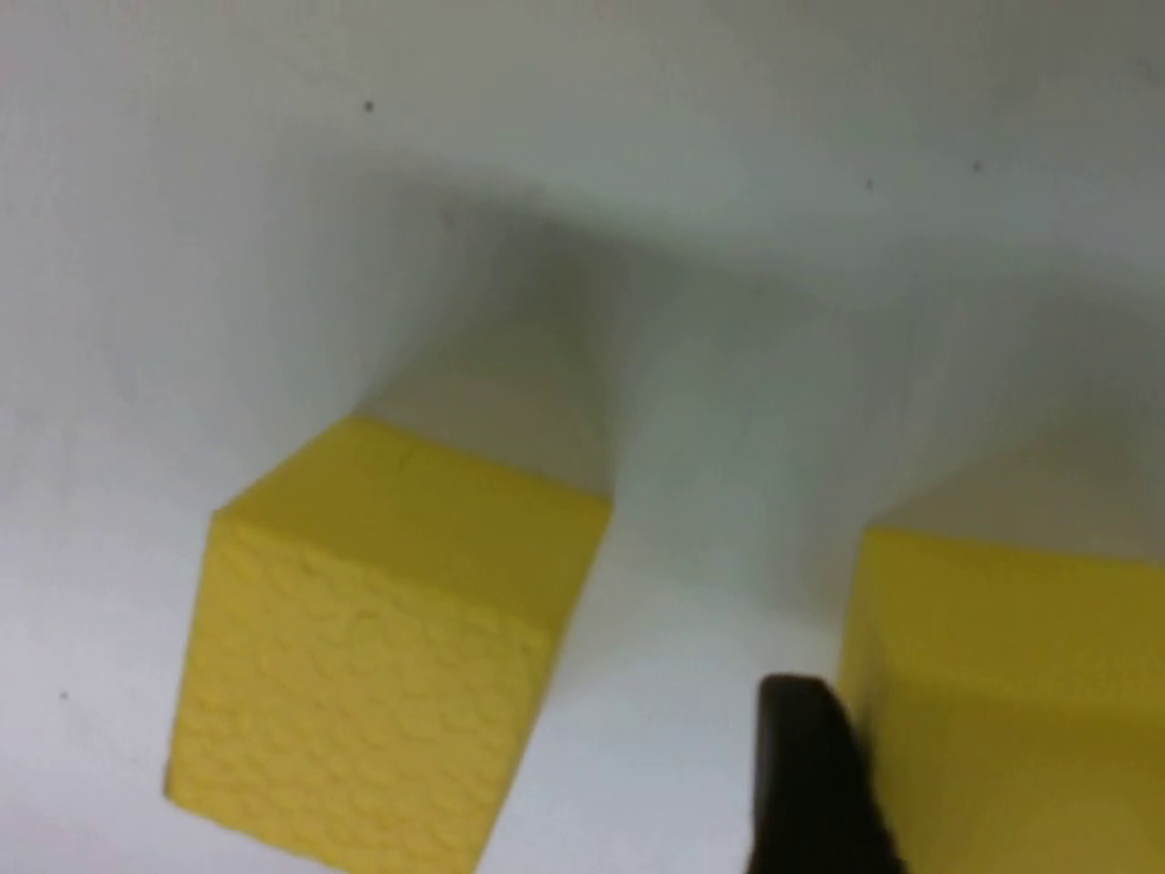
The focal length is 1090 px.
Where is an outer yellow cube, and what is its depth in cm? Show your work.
Pixel: (394, 578)
Edge pixels: (201, 590), (538, 706)
Span in pixels = sqrt((538 - 201)^2 + (706 - 590)^2) = 356 px
Physical span: about 3.4 cm
Depth = focal length * physical span / span in pixels = 1090 * 3.4 / 356 = 10.4 cm
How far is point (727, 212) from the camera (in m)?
0.128
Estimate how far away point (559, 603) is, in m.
0.107
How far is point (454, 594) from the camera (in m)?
0.103
